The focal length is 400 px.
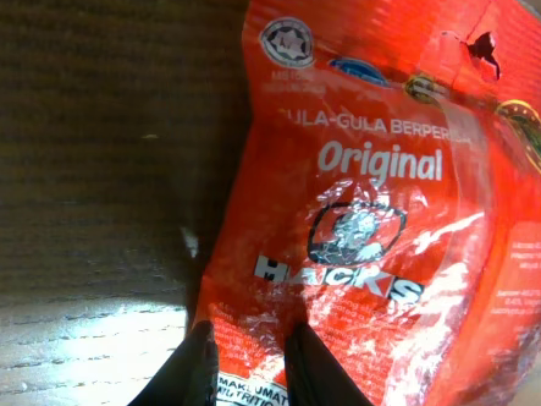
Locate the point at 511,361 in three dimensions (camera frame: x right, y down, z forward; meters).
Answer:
(0.062, 0.041, 0.105)

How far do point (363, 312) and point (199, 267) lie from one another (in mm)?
40

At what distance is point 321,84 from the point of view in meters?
0.077

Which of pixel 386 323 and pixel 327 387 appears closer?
pixel 327 387

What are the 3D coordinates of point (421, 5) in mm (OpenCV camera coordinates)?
(35, -45, 92)

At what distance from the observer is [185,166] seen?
0.088 m

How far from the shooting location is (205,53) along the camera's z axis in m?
0.081

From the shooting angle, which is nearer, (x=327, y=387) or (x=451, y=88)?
(x=327, y=387)

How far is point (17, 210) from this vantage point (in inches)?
3.06

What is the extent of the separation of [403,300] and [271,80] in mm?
55

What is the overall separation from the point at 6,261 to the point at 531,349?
0.130 m

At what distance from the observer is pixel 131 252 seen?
0.298 ft

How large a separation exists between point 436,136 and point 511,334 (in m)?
0.058

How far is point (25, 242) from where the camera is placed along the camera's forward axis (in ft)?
0.264

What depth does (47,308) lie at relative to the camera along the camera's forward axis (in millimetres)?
87

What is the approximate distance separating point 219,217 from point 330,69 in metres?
0.042

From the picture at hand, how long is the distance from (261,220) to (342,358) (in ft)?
0.124

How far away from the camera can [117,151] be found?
0.081 meters

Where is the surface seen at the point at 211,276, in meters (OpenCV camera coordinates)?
(-0.013, 0.017, 0.088)

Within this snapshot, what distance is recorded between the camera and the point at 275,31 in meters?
0.081
